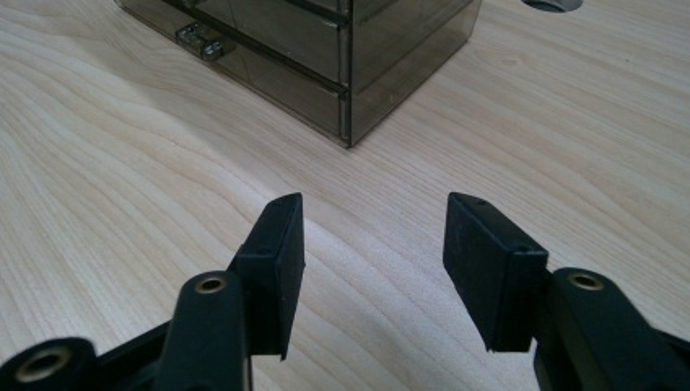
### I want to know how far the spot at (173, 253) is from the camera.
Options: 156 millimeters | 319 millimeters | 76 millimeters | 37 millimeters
156 millimeters

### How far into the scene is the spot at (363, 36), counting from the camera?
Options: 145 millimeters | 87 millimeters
145 millimeters

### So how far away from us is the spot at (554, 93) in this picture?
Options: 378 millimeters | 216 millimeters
216 millimeters

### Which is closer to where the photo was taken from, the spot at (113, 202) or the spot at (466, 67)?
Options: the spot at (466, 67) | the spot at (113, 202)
the spot at (113, 202)

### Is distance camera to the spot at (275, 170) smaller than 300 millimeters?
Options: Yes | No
Yes

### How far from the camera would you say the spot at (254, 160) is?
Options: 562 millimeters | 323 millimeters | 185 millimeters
185 millimeters

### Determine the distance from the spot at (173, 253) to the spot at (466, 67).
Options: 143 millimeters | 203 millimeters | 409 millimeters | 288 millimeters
203 millimeters

